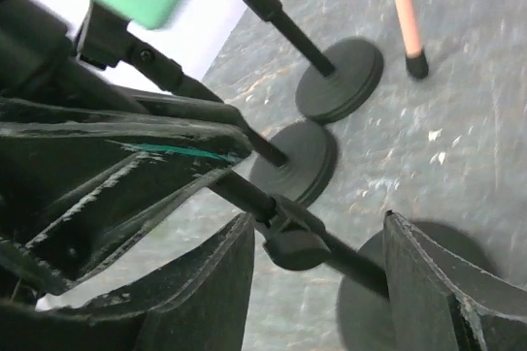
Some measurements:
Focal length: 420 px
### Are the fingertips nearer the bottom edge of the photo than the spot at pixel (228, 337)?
No.

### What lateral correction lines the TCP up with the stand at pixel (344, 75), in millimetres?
Right 23 millimetres.

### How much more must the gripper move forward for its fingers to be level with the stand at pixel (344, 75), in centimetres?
Approximately 27.0 centimetres.

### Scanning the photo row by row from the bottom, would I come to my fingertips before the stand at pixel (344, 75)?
Yes.

